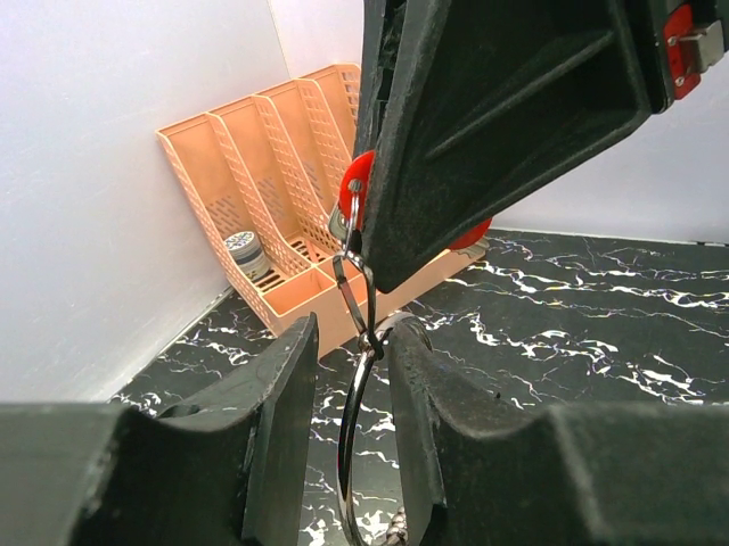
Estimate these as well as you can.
Of the surface at (657, 240) and the surface at (581, 110), the more distant from the viewpoint is the surface at (657, 240).
The distance of the surface at (657, 240) from the surface at (261, 340) is about 583 millimetres.
The camera's distance to the surface at (281, 423) comes out to 84 millimetres.
The surface at (453, 46) is at a depth of 98 millimetres.
A string stretched from the surface at (281, 423) to the surface at (581, 110) would measure 106 millimetres.
The scene depth at the surface at (386, 258) is 117 millimetres.
The surface at (261, 340) has a depth from the camera of 637 millimetres.
